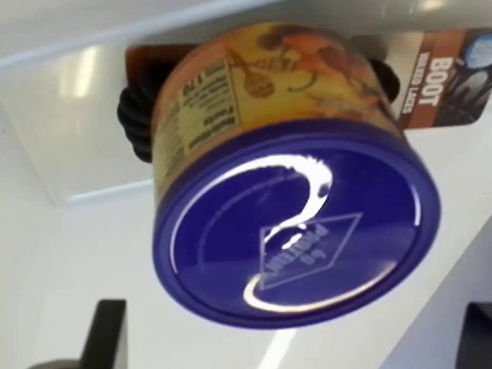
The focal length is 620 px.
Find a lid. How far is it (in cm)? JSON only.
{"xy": [300, 212], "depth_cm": 17.4}
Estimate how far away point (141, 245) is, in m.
0.31
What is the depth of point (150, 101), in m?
0.22
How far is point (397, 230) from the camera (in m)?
0.18
